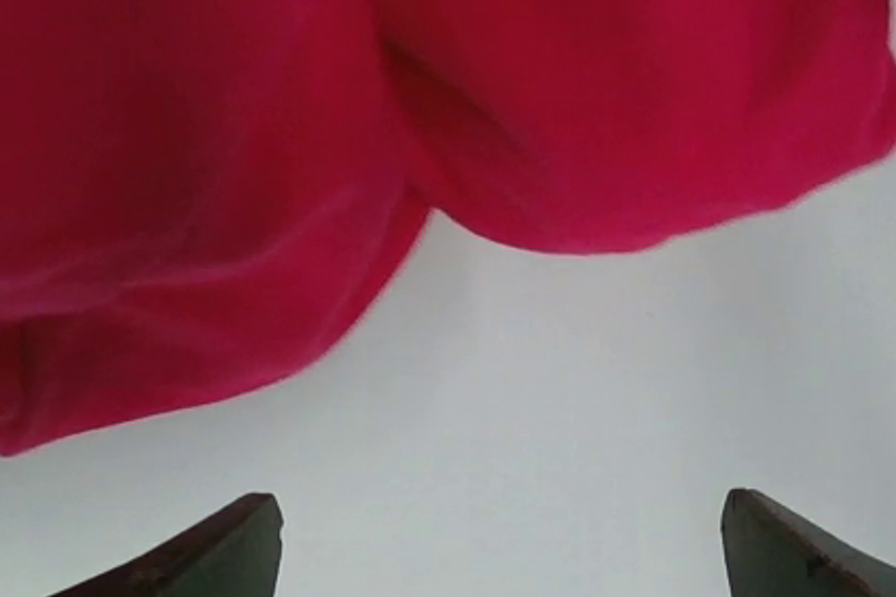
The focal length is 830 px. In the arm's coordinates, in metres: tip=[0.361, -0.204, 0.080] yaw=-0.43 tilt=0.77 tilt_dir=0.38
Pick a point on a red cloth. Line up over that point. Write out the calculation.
Red cloth: at (147, 134)
Where the gripper would land: (344, 401)
Offset right in the picture ≈ -0.049 m
Offset up in the picture ≈ 0.066 m
Picture right, in the arm's axes = (cos(yaw), sin(yaw)) = (cos(-0.43), sin(-0.43)) = (0.909, -0.417)
Picture up, in the arm's axes = (-sin(yaw), cos(yaw)) = (0.417, 0.909)
Move = offset right · picture right + offset up · picture up = -0.049 · (0.909, -0.417) + 0.066 · (0.417, 0.909) = (-0.017, 0.080) m
Target = tip + move = (0.361, -0.204) + (-0.017, 0.080) = (0.344, -0.124) m
Length of the move = √((-0.017)² + 0.080²) = 0.082 m
Lined up to begin with (within 0.02 m)? 0.082 ≥ 0.02, so no
